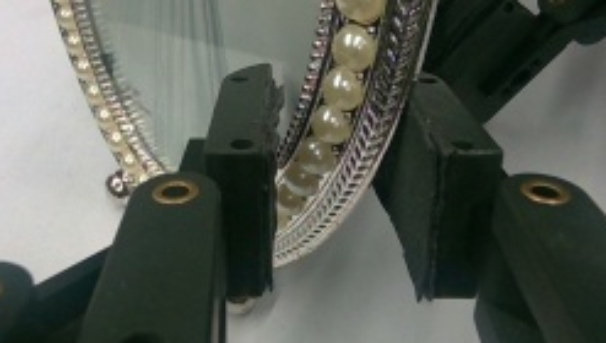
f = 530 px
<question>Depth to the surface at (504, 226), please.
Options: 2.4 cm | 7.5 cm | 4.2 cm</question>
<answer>7.5 cm</answer>
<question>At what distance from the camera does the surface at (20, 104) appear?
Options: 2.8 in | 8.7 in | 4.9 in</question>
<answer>8.7 in</answer>
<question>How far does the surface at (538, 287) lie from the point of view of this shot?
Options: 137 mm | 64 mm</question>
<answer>64 mm</answer>
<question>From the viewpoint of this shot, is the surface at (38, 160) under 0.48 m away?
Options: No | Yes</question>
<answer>Yes</answer>
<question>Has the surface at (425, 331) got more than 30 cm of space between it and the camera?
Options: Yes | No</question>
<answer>No</answer>
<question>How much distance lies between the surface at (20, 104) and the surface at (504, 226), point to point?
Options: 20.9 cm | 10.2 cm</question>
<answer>20.9 cm</answer>
